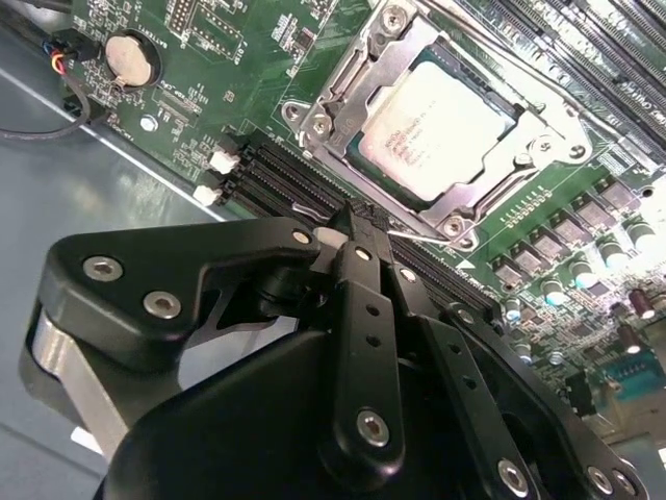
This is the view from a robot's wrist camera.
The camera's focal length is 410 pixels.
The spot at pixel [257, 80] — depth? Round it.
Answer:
0.16 m
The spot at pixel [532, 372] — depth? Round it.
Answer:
0.10 m
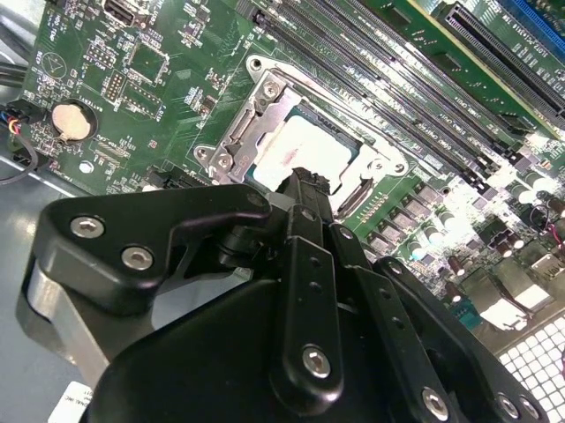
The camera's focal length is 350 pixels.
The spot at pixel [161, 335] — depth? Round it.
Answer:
0.06 m
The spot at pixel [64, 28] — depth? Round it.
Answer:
0.17 m
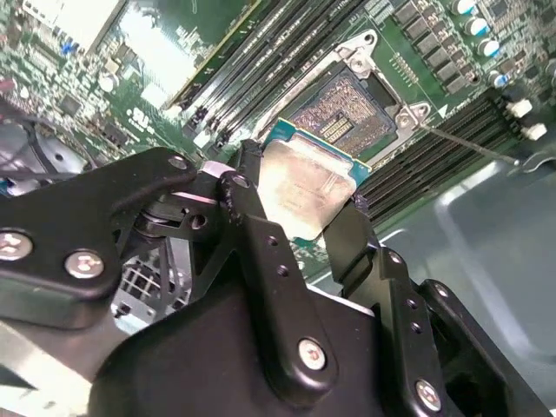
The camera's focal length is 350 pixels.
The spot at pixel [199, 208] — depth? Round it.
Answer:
0.10 m
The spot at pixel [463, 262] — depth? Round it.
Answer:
0.20 m
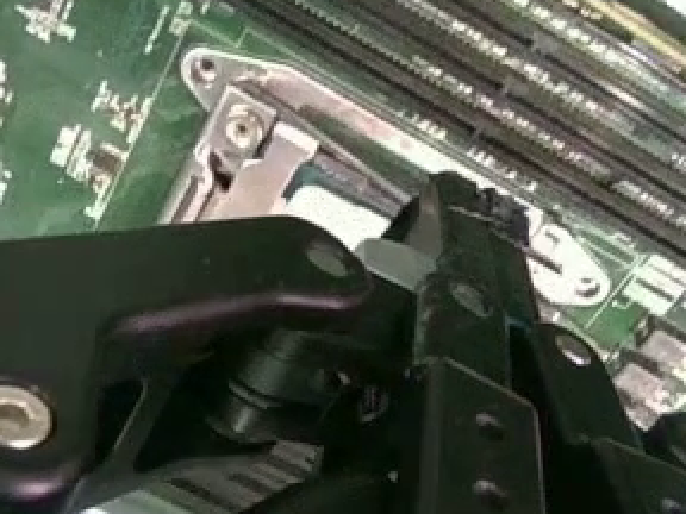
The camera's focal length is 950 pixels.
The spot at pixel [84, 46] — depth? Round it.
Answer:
0.20 m
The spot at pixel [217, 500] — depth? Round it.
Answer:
0.24 m
